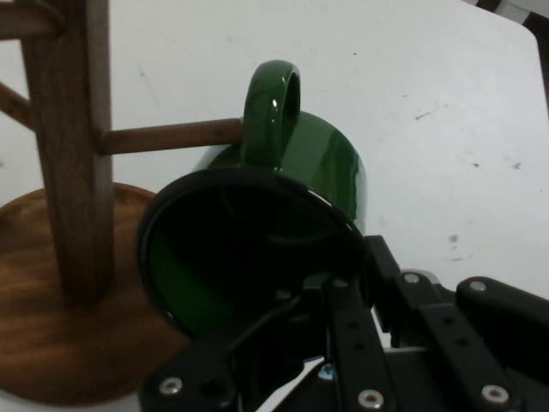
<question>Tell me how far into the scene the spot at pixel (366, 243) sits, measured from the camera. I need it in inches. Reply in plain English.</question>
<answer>From the viewpoint of this photo, the spot at pixel (366, 243) is 7.2 inches away.</answer>
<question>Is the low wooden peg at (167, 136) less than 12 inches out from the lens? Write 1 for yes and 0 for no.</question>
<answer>1</answer>
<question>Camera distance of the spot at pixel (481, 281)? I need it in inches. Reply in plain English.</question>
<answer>The estimated depth of the spot at pixel (481, 281) from the camera is 5.8 inches.</answer>
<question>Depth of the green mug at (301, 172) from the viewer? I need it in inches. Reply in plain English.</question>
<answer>Looking through the camera, the green mug at (301, 172) is about 6.7 inches away.</answer>
